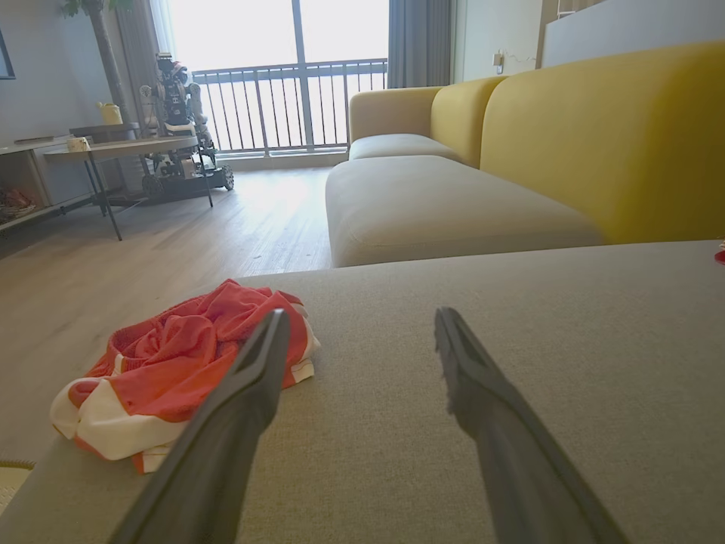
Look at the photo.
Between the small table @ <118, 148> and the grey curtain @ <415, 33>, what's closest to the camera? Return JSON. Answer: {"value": "small table"}
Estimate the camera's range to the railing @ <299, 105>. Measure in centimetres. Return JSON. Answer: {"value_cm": 393.5}
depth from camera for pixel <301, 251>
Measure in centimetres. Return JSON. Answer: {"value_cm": 172.9}
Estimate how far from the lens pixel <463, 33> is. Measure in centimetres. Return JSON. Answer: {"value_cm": 303.2}
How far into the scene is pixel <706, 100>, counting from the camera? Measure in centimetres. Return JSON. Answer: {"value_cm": 64.3}
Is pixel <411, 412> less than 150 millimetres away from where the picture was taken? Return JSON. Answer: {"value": false}
